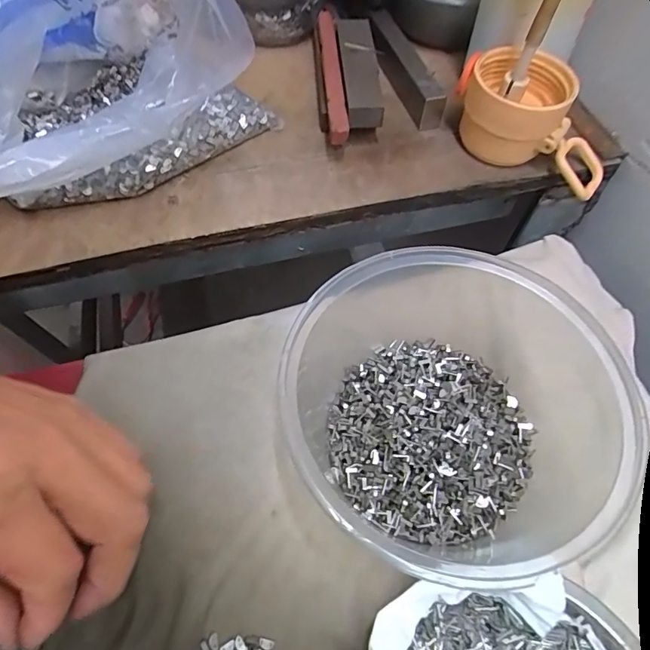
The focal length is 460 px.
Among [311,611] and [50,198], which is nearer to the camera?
[311,611]

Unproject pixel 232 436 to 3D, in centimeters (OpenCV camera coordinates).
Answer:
(-4.9, 6.0, 24.8)

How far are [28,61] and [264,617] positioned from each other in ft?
1.07

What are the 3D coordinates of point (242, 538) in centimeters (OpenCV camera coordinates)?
(-3.8, 9.9, 21.6)

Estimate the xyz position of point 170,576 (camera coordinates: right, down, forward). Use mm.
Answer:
(-69, 113, 208)

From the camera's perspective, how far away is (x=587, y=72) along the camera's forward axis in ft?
1.13

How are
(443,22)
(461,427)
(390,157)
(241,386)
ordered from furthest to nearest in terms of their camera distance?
(443,22) → (390,157) → (241,386) → (461,427)

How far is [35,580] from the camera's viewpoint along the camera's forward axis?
154mm

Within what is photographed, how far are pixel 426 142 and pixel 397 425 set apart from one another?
8.04 inches

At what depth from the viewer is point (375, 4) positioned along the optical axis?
36.4 cm

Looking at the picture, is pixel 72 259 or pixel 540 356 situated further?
pixel 72 259

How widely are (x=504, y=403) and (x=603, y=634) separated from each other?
0.338ft

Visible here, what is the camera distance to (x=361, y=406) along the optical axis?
0.806ft

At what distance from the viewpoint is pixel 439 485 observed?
8.70 inches

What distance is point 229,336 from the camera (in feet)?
0.94

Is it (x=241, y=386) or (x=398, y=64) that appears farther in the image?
(x=398, y=64)

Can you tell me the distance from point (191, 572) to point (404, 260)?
0.566 ft

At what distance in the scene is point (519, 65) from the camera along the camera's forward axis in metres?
0.29

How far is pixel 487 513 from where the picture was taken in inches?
8.47

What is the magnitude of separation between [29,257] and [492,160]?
0.30m

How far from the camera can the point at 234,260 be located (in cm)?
34.0

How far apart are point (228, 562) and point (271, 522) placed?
25mm

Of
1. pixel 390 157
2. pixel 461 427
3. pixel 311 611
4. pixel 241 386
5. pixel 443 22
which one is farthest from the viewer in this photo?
pixel 443 22
